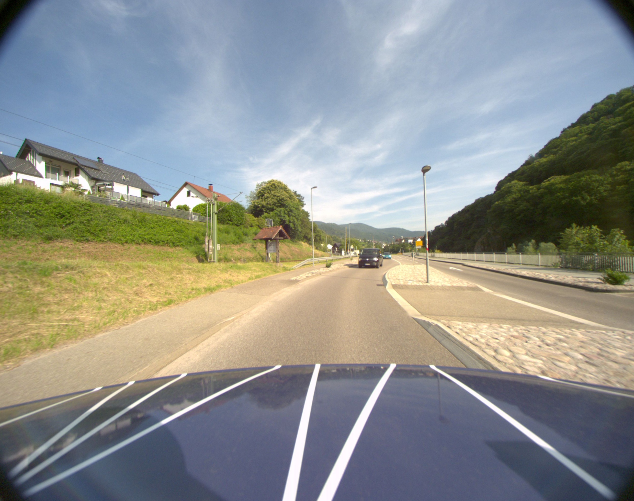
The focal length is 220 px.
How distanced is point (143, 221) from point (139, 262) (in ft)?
26.0

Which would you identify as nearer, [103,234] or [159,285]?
[159,285]

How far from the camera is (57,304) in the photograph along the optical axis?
4540 millimetres

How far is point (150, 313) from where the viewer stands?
5259 mm

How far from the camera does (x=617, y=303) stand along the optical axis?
292 inches

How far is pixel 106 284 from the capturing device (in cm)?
596

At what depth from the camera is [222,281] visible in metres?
10.0

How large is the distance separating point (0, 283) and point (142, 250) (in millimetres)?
19270

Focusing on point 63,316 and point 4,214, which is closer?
point 63,316

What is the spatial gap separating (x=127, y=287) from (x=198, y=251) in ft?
68.1

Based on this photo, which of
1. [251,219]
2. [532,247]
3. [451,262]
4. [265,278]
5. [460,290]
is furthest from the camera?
[532,247]

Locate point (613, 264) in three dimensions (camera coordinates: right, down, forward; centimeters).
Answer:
(1823, 69, 1375)

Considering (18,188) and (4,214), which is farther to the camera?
(18,188)

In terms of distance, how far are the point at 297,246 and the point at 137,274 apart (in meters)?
44.7

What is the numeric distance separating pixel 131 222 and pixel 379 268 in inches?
1002

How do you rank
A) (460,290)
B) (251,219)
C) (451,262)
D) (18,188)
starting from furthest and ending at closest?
(251,219), (451,262), (18,188), (460,290)

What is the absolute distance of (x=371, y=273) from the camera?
16.2 meters

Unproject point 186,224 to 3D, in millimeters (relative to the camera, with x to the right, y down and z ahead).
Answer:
(-17583, -3830, 29724)

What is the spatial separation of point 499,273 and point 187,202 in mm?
52857

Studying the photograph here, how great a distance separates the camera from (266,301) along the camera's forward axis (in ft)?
24.7

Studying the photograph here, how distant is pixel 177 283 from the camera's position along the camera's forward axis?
774 centimetres

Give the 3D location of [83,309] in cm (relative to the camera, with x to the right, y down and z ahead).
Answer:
(-489, 119, 464)

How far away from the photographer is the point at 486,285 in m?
11.1
